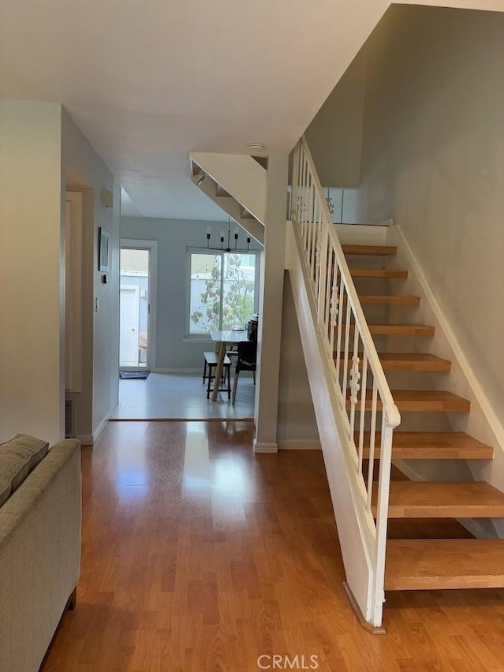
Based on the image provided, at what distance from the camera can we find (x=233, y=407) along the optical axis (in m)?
5.65

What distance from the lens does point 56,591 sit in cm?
165

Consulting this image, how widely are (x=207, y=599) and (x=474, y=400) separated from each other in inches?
67.8

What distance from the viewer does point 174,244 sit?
787 centimetres

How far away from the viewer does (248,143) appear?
11.7 feet

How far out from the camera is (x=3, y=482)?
1454mm

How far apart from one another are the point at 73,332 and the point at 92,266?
555mm

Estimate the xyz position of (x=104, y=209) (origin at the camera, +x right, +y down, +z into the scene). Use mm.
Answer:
(-1314, -1127, 4314)

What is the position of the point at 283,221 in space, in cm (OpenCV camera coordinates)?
(25, -92, 389)

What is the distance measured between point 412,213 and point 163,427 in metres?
2.92

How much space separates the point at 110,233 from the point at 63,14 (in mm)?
2752

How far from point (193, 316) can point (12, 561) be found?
6.88 metres

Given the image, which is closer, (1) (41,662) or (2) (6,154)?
(1) (41,662)

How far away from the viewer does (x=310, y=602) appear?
208cm

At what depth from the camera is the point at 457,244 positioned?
9.73 feet

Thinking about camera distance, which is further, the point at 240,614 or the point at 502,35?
the point at 502,35

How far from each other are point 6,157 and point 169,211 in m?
4.22

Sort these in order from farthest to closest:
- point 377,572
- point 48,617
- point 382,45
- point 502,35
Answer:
point 382,45 → point 502,35 → point 377,572 → point 48,617

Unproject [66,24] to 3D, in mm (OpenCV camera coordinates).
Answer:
(-781, -1313, 2041)

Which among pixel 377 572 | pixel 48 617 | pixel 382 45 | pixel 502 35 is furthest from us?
pixel 382 45

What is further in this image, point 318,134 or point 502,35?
point 318,134

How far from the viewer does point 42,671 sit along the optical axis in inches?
65.0

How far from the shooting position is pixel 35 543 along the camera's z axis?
1418 millimetres
